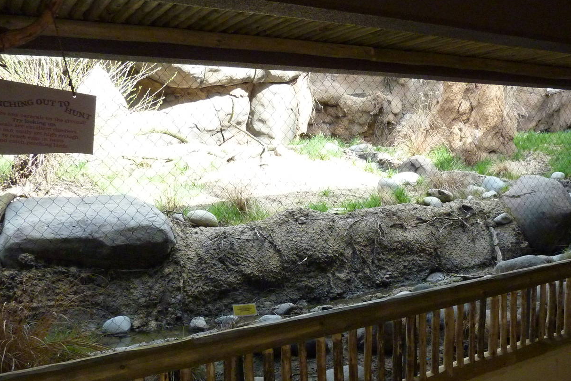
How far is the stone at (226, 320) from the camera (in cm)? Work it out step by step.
Edges: (215, 323), (239, 318)
Real size ≈ 18.5 cm
Size in pixels = √((239 − 215)² + (323 − 318)²) = 25 px
Focal length ≈ 540 px
Distance from the camera = focal length × real size / size in pixels = 540 × 18.5 / 25 = 399.6 cm
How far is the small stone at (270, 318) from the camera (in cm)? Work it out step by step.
Edges: (256, 320), (282, 317)
Real size ≈ 23.1 cm
Size in pixels = √((282 − 256)² + (320 − 317)²) = 26 px
Distance from the camera = focal length × real size / size in pixels = 540 × 23.1 / 26 = 479.8 cm
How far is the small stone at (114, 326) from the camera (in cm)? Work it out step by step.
Edges: (101, 326), (131, 325)
Real size ≈ 22.0 cm
Size in pixels = √((131 − 101)² + (326 − 325)²) = 30 px
Distance from the camera = focal length × real size / size in pixels = 540 × 22.0 / 30 = 396.0 cm
